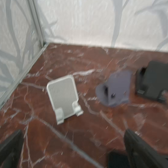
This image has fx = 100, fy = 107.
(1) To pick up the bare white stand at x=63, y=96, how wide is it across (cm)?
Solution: About 7 cm across.
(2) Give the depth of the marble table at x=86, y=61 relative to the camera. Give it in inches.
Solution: Depth: 17 in.
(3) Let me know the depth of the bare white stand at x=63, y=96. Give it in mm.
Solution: 246 mm.
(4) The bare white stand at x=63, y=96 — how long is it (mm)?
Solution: 98 mm end to end.
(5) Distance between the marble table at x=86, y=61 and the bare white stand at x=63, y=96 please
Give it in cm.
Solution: roughly 23 cm
